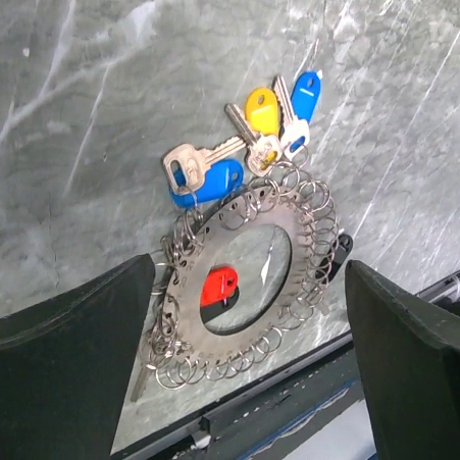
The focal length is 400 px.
> If this photo were flipped upside down, would the yellow key at (x=262, y=110) appear above the red key at (x=219, y=286)?
no
> For a viewer looking at a mirror reflection of this photo, which item sits on the left-hand side, the blue key at (x=306, y=93) or the red key at (x=219, y=286)?
the blue key
> Which of the red key at (x=219, y=286) or the blue key at (x=306, y=93) has the larger y coordinate if y increases upward in the image?
the blue key
> If the blue key at (x=306, y=93) is tapped gently on its right side as the camera sees it, so it shifts a bit, are the red key at (x=219, y=286) and the blue key at (x=306, y=93) closer together or further apart afterwards?
closer together
